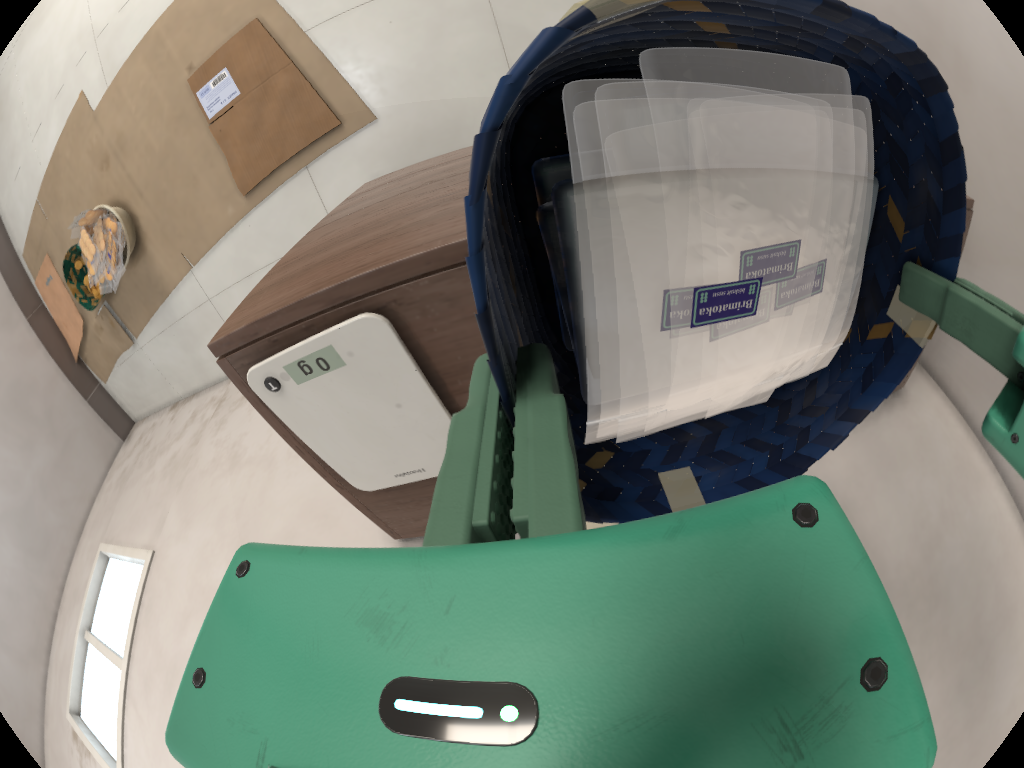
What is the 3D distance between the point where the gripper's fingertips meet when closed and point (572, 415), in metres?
0.09

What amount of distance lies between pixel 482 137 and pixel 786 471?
235 millimetres

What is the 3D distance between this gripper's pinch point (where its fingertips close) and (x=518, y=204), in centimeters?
9.0

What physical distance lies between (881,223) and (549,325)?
22.5cm

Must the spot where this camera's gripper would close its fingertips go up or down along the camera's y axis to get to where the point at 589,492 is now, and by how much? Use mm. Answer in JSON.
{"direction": "down", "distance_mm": 71}

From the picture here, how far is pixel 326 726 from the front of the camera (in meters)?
0.03

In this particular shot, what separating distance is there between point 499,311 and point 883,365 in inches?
9.30

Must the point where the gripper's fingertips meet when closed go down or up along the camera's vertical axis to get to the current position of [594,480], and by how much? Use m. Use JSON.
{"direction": "down", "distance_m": 0.067}

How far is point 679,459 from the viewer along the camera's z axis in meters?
0.21

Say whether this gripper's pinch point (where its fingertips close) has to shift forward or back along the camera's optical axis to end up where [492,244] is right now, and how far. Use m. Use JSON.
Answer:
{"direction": "back", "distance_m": 0.019}

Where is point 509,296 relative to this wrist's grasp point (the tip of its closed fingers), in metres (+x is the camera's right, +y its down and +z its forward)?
(-0.004, -0.023, 0.004)

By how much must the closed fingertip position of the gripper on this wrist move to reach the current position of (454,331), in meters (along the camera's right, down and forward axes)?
(-0.051, -0.030, 0.156)

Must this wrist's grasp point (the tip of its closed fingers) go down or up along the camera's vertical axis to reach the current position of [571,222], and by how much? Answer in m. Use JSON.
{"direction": "up", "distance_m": 0.039}

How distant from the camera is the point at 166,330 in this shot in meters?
1.02

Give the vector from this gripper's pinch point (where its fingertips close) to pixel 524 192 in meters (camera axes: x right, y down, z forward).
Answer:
(0.004, -0.088, 0.030)

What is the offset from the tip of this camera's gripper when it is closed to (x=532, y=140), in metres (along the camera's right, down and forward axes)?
(0.008, -0.109, 0.011)

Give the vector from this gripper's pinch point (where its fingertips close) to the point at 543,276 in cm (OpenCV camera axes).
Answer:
(1.6, -5.1, 6.6)

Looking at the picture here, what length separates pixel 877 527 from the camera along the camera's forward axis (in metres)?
0.35

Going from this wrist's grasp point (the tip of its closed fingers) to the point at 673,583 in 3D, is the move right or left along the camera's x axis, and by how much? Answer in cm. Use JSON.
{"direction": "right", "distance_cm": 1.7}

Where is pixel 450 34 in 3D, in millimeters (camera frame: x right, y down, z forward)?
(-151, -859, 600)
